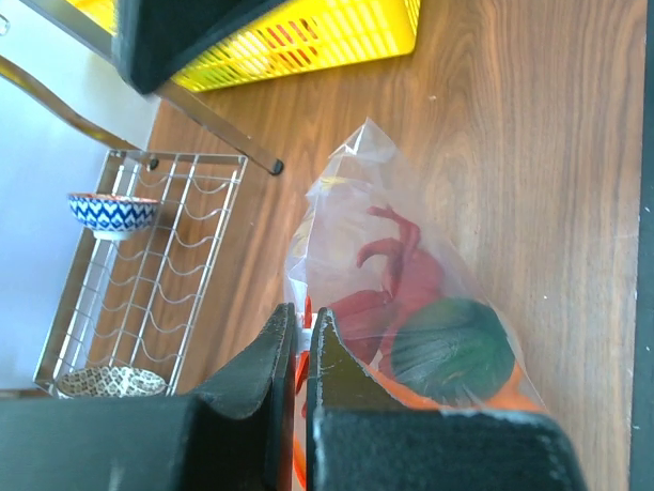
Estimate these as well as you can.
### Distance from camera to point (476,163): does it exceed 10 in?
yes

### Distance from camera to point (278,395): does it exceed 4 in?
no

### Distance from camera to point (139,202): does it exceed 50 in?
no

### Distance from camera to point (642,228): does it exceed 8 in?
yes

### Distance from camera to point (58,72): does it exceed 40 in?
no

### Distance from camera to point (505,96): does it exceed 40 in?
no

